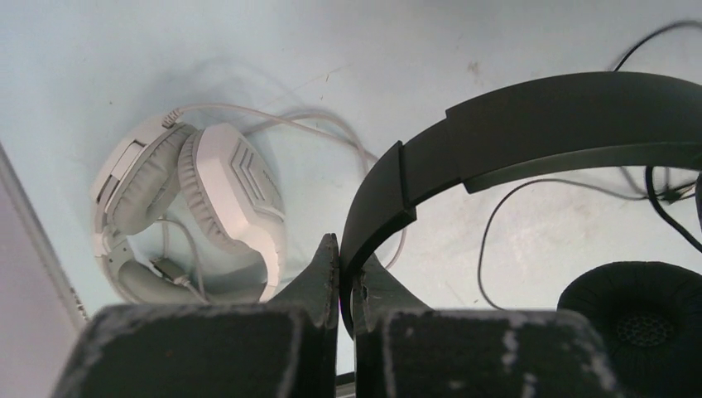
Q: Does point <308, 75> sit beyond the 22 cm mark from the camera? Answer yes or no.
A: yes
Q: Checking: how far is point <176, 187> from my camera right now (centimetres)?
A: 34.4 cm
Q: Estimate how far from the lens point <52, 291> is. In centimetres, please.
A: 46.1 cm
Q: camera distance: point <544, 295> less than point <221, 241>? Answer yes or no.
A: no
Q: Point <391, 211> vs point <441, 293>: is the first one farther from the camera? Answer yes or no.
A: no
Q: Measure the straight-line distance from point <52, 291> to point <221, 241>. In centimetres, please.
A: 34.5 cm
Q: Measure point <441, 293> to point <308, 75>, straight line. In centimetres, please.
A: 25.9 cm
